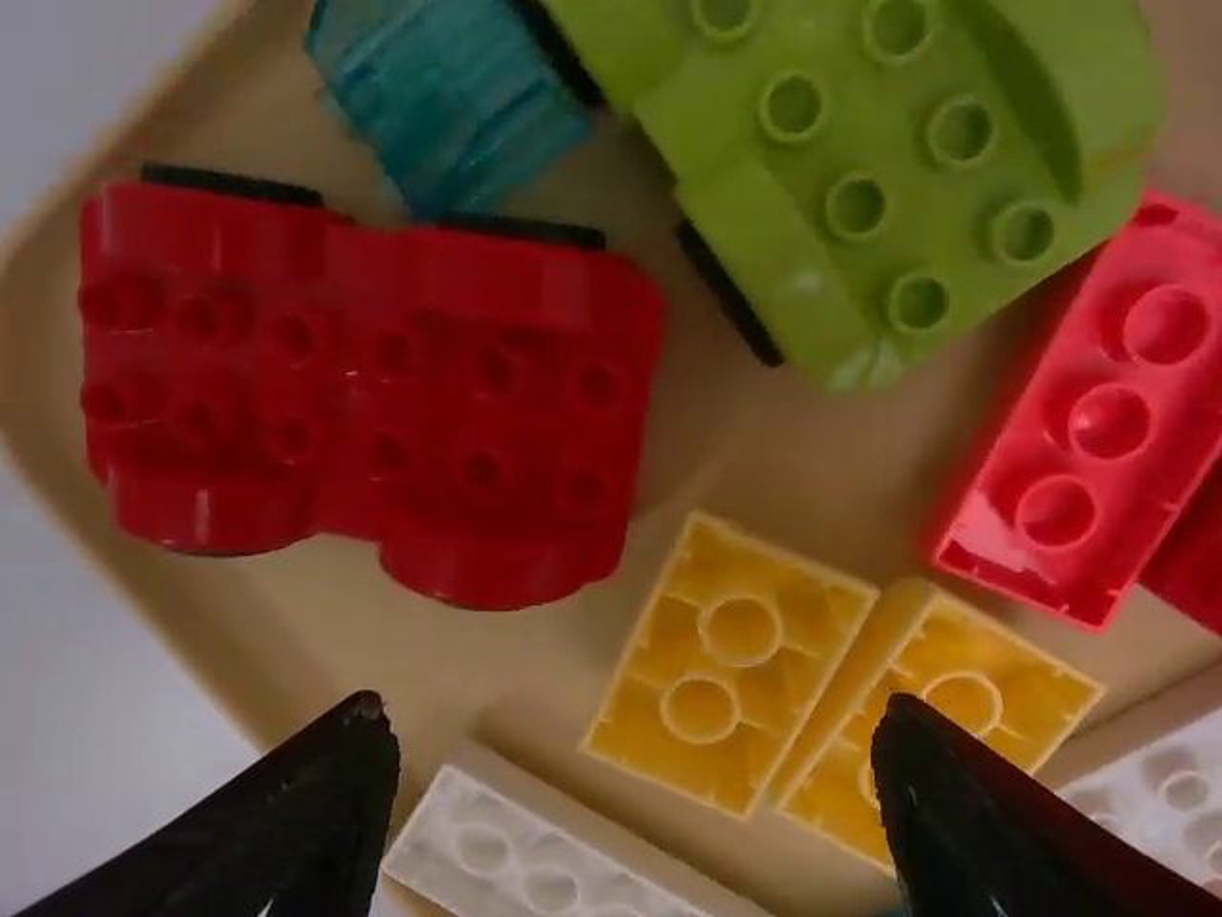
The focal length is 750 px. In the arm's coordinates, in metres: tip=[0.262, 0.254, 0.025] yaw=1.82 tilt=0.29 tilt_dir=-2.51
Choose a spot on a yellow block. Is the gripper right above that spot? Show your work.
Yellow block: at (745, 631)
Spot straight below the gripper: (651, 634)
Offset right in the image ≈ 0.016 m
Offset up in the image ≈ 0.001 m
Image right, in the arm's axes = (cos(yaw), sin(yaw)) = (cos(1.82), sin(1.82)) = (-0.247, 0.969)
Image up, in the arm's axes = (-sin(yaw), cos(yaw)) = (-0.969, -0.247)
Move = offset right × image right + offset up × image up = 0.016 × (-0.247, 0.969) + 0.001 × (-0.969, -0.247) = (-0.005, 0.015) m
Target = tip + move = (0.262, 0.254) + (-0.005, 0.015) = (0.257, 0.269) m
Length of the move = √((-0.005)² + 0.015²) = 0.016 m
Lined up (within 0.02 m)? 0.016 < 0.02, so yes
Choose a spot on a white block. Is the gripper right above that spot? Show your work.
White block: at (493, 845)
Spot straight below the gripper: (651, 634)
Offset right in the image ≈ -0.034 m
Offset up in the image ≈ -0.053 m
Image right, in the arm's axes = (cos(yaw), sin(yaw)) = (cos(1.82), sin(1.82)) = (-0.247, 0.969)
Image up, in the arm's axes = (-sin(yaw), cos(yaw)) = (-0.969, -0.247)
Move = offset right × image right + offset up × image up = -0.034 × (-0.247, 0.969) + (-0.053) × (-0.969, -0.247) = (0.060, -0.020) m
Target = tip + move = (0.262, 0.254) + (0.060, -0.020) = (0.322, 0.234) m
Length of the move = √(0.060² + (-0.020)²) = 0.063 m
Lined up (within 0.02 m)? 0.063 ≥ 0.02, so no
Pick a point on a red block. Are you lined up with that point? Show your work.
Red block: at (1100, 444)
Spot straight below the gripper: (651, 634)
Offset right in the image ≈ 0.074 m
Offset up in the image ≈ 0.032 m
Image right, in the arm's axes = (cos(yaw), sin(yaw)) = (cos(1.82), sin(1.82)) = (-0.247, 0.969)
Image up, in the arm's axes = (-sin(yaw), cos(yaw)) = (-0.969, -0.247)
Move = offset right × image right + offset up × image up = 0.074 × (-0.247, 0.969) + 0.032 × (-0.969, -0.247) = (-0.049, 0.064) m
Target = tip + move = (0.262, 0.254) + (-0.049, 0.064) = (0.213, 0.318) m
Length of the move = √((-0.049)² + 0.064²) = 0.081 m
Lined up (within 0.02 m)? 0.081 ≥ 0.02, so no
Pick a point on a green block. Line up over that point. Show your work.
Green block: at (919, 157)
Spot straight below the gripper: (651, 634)
Offset right in the image ≈ 0.038 m
Offset up in the image ≈ 0.075 m
Image right, in the arm's axes = (cos(yaw), sin(yaw)) = (cos(1.82), sin(1.82)) = (-0.247, 0.969)
Image up, in the arm's axes = (-sin(yaw), cos(yaw)) = (-0.969, -0.247)
Move = offset right × image right + offset up × image up = 0.038 × (-0.247, 0.969) + 0.075 × (-0.969, -0.247) = (-0.082, 0.018) m
Target = tip + move = (0.262, 0.254) + (-0.082, 0.018) = (0.180, 0.272) m
Length of the move = √((-0.082)² + 0.018²) = 0.084 m
Lined up to begin with (within 0.02 m)? 0.084 ≥ 0.02, so no
